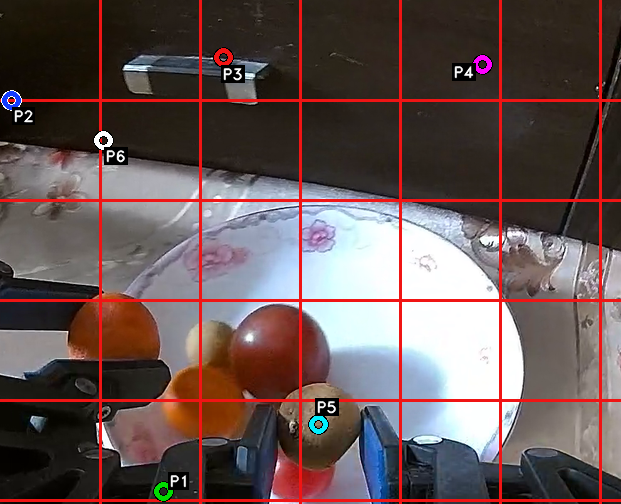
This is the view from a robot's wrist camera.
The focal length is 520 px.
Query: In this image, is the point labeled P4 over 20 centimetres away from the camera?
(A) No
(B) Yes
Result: B
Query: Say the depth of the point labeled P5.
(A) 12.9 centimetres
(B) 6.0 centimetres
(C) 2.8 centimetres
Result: A
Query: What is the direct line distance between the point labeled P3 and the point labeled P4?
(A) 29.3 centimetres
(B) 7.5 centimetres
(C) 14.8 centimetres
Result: C
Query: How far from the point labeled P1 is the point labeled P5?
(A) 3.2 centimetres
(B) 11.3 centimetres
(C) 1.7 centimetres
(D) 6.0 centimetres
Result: D
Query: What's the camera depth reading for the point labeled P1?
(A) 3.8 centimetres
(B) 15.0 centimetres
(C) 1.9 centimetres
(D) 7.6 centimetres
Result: D
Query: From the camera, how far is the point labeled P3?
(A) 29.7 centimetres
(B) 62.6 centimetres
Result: A
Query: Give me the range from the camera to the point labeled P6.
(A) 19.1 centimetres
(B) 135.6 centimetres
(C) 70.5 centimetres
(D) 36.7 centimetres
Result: D
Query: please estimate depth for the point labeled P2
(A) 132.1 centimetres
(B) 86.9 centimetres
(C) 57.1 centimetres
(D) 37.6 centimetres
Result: D
